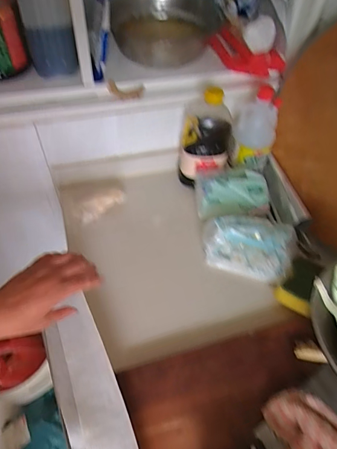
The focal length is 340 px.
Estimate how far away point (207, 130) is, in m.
0.653
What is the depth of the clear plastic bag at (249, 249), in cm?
62.1
